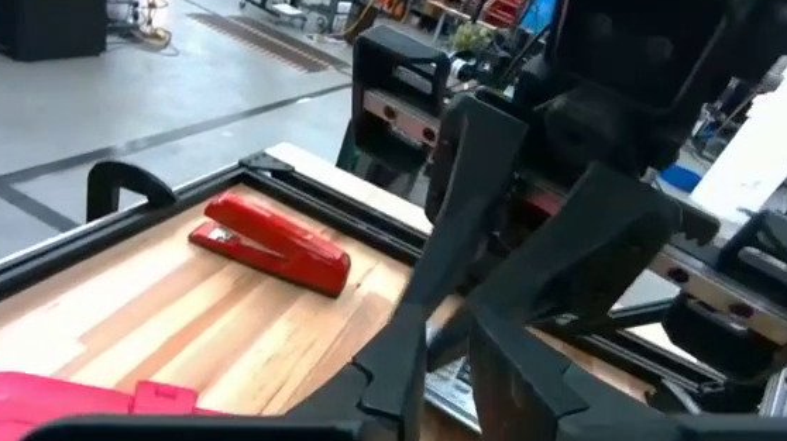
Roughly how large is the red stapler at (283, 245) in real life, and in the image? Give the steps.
True size ≈ 17.1 cm
Edges: (203, 213), (348, 272)
Size in the image = √((348 - 203)² + (272 - 213)²) = 157 px
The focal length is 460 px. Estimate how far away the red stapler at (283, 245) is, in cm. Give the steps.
Distance from the camera = focal length · true size / size in the image = 460 · 17.1 / 157 = 50.1 cm
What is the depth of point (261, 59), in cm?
409.6
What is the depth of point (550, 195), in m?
0.180
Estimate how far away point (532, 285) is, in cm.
14.6
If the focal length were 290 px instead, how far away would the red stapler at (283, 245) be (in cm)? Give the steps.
Distance from the camera = focal length · true size / size in the image = 290 · 17.1 / 157 = 31.6 cm
